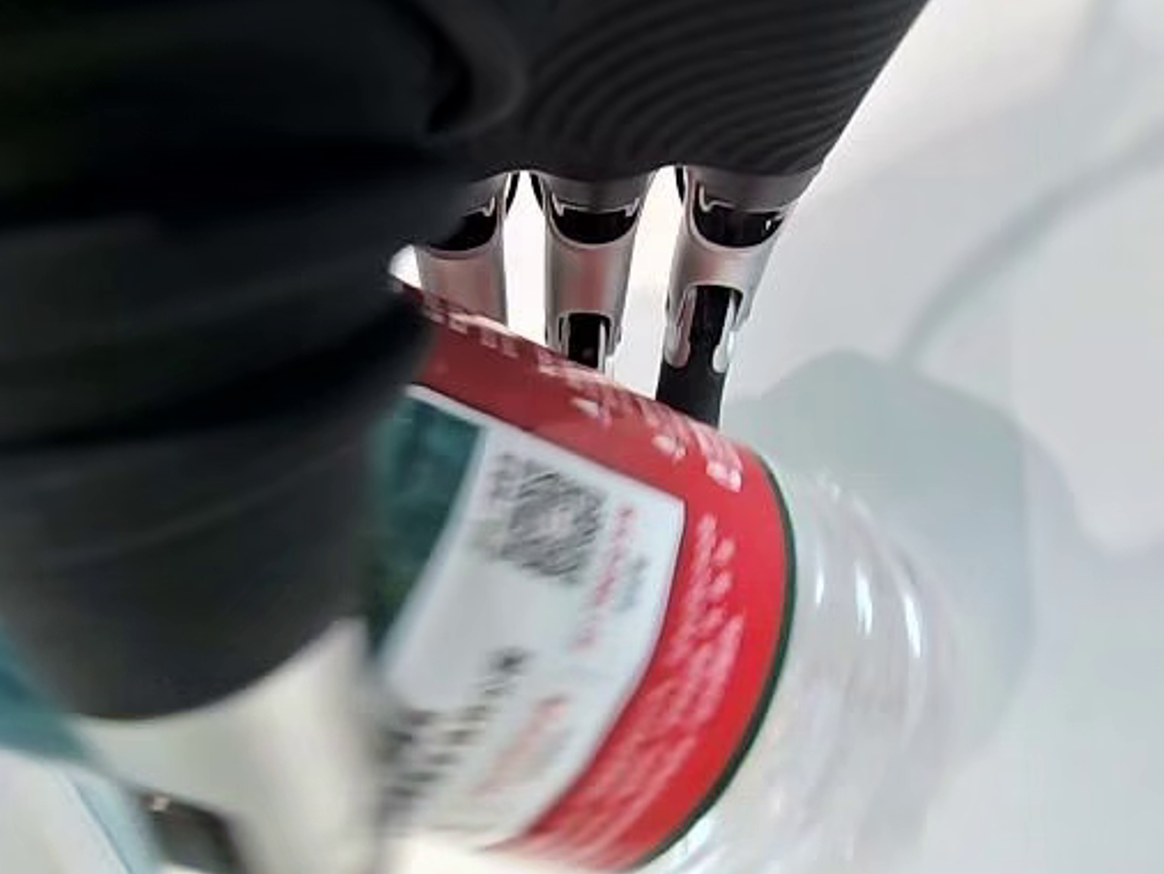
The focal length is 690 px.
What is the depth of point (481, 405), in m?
0.07
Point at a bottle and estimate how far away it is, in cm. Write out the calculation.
Location: (663, 663)
Edge pixels: (590, 868), (715, 433)
Span in pixels = sqrt((715 - 590)^2 + (868 - 433)^2) = 453 px
Real span ≈ 5.5 cm
Distance from the camera = focal length * real span / span in pixels = 690 * 5.5 / 453 = 8.4 cm
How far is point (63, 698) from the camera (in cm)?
6.1
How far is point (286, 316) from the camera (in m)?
0.05
